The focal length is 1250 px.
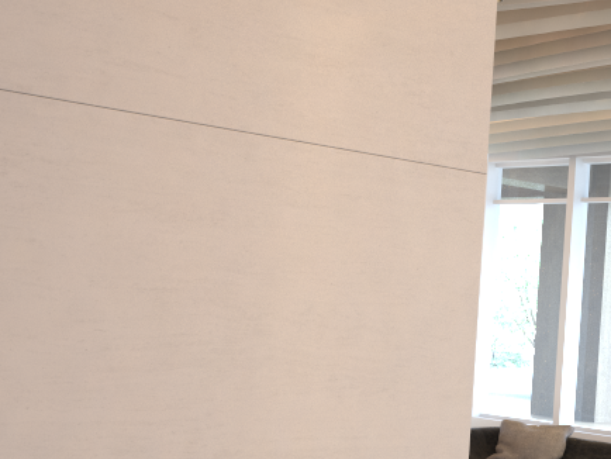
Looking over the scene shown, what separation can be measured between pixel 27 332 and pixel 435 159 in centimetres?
97

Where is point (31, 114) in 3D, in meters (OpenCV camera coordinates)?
(-0.42, -0.17, 1.93)

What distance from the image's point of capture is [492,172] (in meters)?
16.2

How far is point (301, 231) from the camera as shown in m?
2.29

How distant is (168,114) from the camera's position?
209 cm

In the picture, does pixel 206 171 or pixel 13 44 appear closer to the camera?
pixel 13 44

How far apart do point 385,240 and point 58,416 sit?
0.78 m

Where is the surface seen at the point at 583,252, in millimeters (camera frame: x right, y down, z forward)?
(3396, 288, 15225)

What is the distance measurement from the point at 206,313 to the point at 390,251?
1.52ft

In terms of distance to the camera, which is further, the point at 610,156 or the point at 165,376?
the point at 610,156

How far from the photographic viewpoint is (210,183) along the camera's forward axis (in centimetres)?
215

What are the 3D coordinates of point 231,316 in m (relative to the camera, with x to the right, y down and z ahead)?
(-0.13, 0.15, 2.18)

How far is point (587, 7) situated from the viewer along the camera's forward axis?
8.30 m

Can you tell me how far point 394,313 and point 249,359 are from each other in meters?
0.38

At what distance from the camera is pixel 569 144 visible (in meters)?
14.7

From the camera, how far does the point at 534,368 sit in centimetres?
1562

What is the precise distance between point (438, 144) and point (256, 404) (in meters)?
0.68

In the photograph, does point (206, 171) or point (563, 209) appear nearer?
point (206, 171)

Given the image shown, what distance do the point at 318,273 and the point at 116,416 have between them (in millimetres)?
499

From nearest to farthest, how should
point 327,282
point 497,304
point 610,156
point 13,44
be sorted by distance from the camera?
point 13,44, point 327,282, point 610,156, point 497,304

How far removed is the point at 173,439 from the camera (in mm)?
2099

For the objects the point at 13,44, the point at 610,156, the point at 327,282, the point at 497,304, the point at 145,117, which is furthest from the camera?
the point at 497,304

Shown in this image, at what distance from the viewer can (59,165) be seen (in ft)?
6.42
